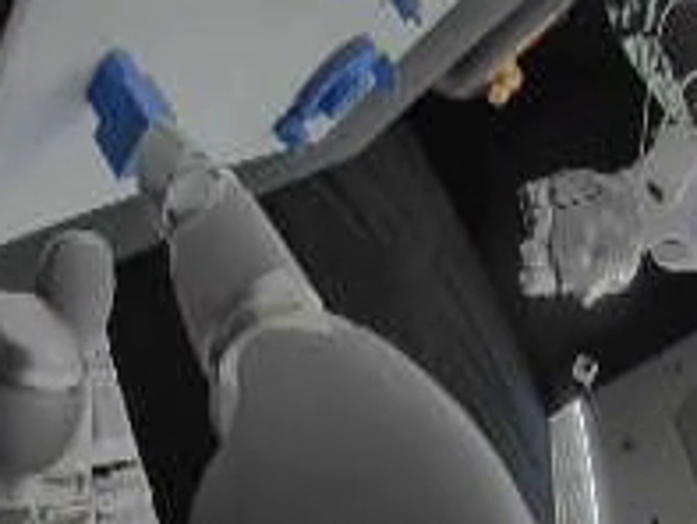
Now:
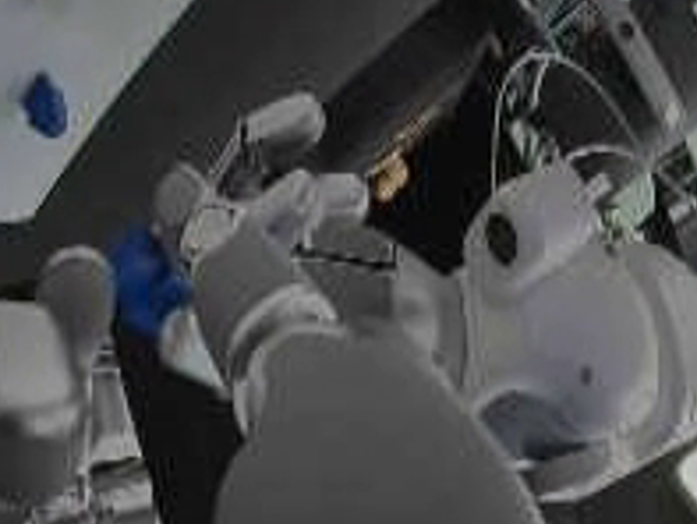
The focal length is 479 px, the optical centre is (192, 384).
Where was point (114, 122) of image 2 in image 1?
hidden
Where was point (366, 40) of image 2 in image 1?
out of view
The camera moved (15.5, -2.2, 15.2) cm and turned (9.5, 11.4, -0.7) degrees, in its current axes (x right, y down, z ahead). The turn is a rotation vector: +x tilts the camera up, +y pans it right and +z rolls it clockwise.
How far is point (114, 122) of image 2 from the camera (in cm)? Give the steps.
Match in image 1: hidden, so can't triangulate
Depth ~ 31.3 cm
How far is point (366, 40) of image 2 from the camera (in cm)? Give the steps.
Match in image 1: out of view, so can't triangulate
Depth ~ 47.4 cm
